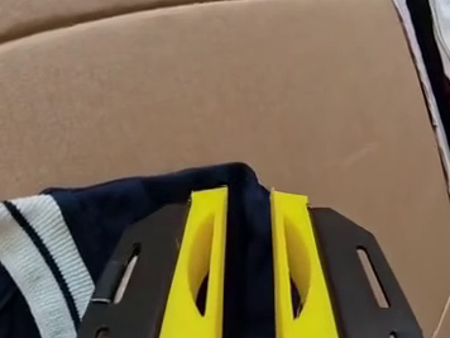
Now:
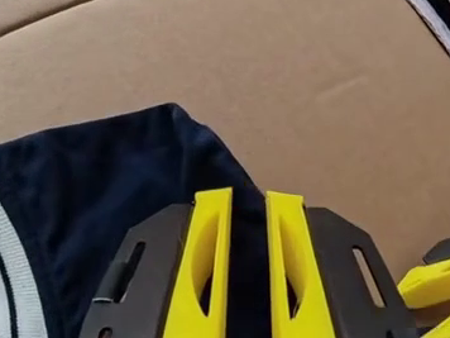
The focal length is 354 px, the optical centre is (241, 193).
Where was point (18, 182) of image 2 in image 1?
[106, 240]
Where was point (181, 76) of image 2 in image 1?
[249, 126]
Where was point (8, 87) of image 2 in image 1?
[82, 104]
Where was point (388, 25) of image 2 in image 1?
[398, 91]
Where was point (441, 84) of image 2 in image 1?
[422, 153]
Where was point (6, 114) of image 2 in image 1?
[80, 141]
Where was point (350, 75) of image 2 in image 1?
[366, 141]
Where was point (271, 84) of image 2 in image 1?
[314, 144]
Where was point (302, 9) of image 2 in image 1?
[345, 65]
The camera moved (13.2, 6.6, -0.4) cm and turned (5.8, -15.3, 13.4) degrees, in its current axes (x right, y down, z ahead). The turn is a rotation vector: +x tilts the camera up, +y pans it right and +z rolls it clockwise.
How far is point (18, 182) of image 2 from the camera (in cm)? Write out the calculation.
In image 1: (106, 240)
Lens distortion: too large to triangulate
Estimated depth ≈ 20.6 cm
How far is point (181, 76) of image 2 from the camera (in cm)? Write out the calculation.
In image 1: (249, 126)
Lens distortion: small
Corrected for the turn = (249, 126) rotated by (-5.8, 15.3, -13.4) degrees = (333, 149)
Disparity in x = 333 − 181 = 152 px
Pixels from centre = 333 − 241 = 92 px
Depth = (focal length × move right − pixels from centre × move ahead) ÷ disparity = (354 × 13.2 − 92 × (-0.4)) ÷ 152 = (4672.8 − (-36.8)) ÷ 152 = 4709.6 ÷ 152 = 31.0 cm
